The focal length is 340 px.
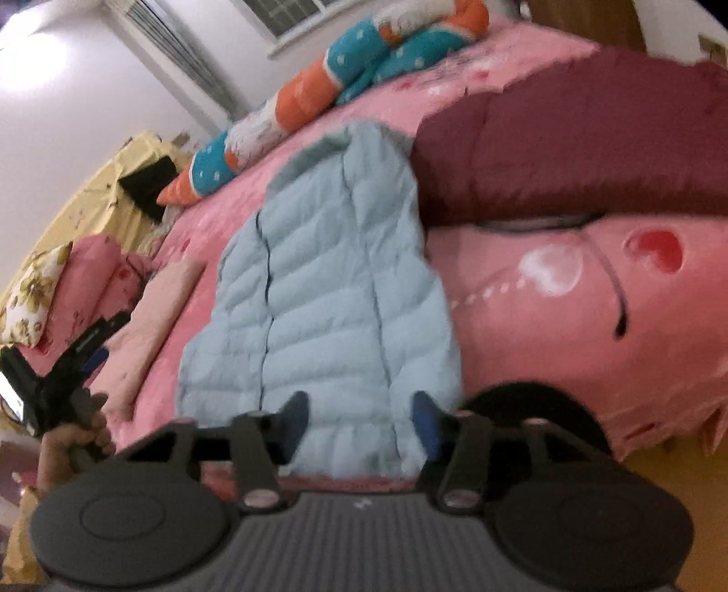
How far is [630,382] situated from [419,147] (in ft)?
1.067

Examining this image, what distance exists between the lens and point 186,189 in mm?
1199

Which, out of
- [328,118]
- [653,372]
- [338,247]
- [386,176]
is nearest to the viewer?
[653,372]

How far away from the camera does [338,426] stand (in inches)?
10.22

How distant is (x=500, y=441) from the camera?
0.077 meters

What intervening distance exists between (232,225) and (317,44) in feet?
6.386

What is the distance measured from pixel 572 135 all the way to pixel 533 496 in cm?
32.9

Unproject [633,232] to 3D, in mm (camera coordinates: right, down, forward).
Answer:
(230, -74, 214)

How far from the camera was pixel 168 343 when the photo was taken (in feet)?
2.104

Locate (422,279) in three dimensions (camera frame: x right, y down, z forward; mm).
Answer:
(47, -32, 264)

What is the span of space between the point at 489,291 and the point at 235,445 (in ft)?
0.841

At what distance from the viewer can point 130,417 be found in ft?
1.838

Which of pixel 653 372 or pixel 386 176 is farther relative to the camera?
pixel 386 176

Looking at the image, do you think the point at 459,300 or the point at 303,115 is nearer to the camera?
the point at 459,300

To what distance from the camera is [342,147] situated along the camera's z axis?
32.4 centimetres

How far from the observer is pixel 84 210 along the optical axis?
1125 millimetres

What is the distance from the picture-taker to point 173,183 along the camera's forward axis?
1.260 metres

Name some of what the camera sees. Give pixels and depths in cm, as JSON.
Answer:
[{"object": "maroon garment", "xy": [568, 150], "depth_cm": 24.1}, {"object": "pink bed", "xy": [546, 318], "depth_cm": 23.6}, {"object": "light blue puffer jacket", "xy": [319, 283], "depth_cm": 33.7}]
